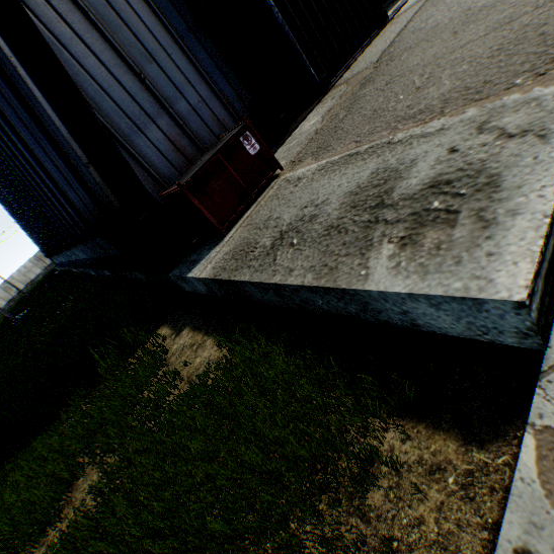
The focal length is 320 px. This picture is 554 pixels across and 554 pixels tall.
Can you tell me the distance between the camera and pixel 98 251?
12.3 metres

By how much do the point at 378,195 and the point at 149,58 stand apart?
19.7 feet

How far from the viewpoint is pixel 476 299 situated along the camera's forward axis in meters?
2.01

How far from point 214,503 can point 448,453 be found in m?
2.03

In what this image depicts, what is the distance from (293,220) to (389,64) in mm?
5179

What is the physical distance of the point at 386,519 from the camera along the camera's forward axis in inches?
84.1

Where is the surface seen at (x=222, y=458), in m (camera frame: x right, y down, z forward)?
(-0.54, 1.76, 3.22)

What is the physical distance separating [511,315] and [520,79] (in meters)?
2.91

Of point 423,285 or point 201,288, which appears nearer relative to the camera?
point 423,285

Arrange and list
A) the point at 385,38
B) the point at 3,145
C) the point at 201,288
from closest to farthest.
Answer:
the point at 201,288 → the point at 385,38 → the point at 3,145

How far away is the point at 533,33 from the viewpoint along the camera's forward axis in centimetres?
384

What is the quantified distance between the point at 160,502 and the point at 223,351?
74.0 inches

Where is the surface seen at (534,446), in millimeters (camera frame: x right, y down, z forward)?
(1377, 901, 1787)

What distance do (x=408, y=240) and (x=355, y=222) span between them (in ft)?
2.67

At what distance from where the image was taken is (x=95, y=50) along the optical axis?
5.91m

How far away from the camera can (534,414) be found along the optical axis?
187cm

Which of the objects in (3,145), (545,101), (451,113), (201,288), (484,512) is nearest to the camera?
(484,512)

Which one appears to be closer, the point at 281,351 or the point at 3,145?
the point at 281,351

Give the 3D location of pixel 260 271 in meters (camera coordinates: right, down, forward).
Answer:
(-0.21, -0.07, 4.05)

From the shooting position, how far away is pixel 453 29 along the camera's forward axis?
5876mm

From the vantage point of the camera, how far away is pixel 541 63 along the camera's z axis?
10.8 ft

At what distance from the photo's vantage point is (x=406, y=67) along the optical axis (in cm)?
609

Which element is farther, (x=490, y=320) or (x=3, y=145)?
(x=3, y=145)
